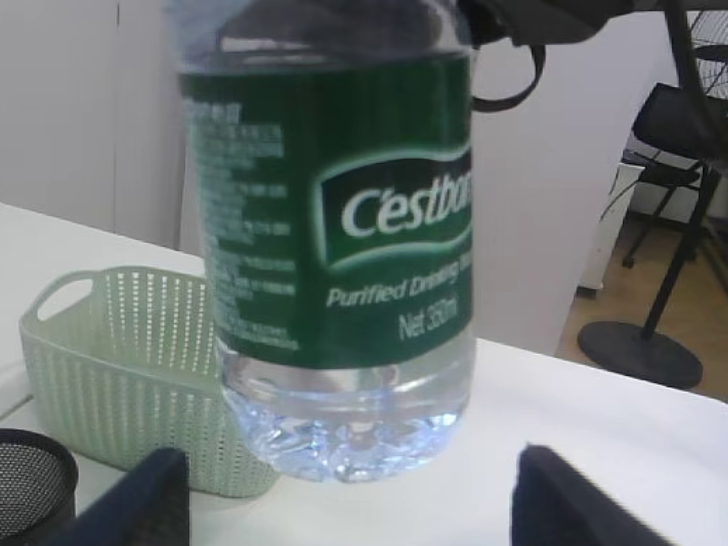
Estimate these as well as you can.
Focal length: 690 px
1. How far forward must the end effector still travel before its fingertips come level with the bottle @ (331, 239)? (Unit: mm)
Around 16 millimetres to go.
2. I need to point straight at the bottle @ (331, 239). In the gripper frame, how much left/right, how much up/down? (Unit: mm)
Shift 4 millimetres left and 42 millimetres up.
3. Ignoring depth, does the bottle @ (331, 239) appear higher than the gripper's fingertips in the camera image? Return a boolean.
True.
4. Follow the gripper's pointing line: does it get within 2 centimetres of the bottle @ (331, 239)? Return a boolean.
False
